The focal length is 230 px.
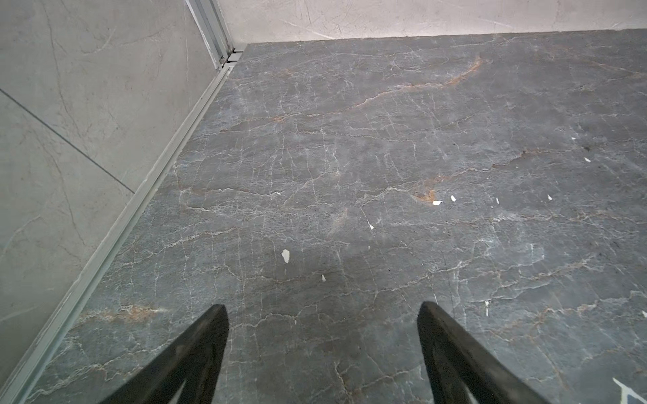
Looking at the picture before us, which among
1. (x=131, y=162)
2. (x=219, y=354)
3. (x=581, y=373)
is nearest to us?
(x=219, y=354)

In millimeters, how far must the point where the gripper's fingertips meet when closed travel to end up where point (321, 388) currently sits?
67

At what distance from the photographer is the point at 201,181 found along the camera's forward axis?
8.91 inches

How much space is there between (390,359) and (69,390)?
202 mm

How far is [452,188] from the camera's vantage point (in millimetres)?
193

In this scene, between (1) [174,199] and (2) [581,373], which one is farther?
(1) [174,199]

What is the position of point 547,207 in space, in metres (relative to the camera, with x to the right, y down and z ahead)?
(0.174, 0.011, 0.175)

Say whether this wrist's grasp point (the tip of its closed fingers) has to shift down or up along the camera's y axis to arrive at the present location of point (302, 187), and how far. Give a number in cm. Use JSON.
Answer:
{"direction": "up", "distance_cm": 5.6}

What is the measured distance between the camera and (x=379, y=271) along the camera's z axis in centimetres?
16.3

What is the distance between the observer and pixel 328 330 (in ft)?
0.482

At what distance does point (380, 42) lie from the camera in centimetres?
33.5

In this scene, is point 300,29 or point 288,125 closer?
point 288,125

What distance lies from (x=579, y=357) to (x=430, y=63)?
297mm

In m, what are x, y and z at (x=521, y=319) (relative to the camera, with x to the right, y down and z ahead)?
(0.122, 0.073, 0.139)

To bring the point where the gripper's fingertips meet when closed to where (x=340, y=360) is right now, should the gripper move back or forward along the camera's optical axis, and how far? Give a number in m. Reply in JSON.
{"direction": "forward", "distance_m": 0.043}

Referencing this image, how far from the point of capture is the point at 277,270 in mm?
171

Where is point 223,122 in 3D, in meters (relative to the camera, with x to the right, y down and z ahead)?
(-0.121, -0.080, 0.274)

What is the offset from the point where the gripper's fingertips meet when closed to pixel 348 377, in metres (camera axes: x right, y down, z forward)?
(0.015, 0.051, 0.039)

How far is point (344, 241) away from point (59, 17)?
1.084 ft

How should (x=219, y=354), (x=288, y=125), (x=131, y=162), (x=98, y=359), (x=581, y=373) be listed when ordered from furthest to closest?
(x=131, y=162), (x=288, y=125), (x=98, y=359), (x=581, y=373), (x=219, y=354)

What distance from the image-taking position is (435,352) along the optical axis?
0.081 metres

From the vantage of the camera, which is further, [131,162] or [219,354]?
[131,162]

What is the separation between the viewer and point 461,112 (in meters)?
0.240

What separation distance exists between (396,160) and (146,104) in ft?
1.077

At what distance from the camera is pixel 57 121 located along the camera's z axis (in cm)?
21.8

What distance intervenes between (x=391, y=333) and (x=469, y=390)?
0.281ft

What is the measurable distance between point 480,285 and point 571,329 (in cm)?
4.9
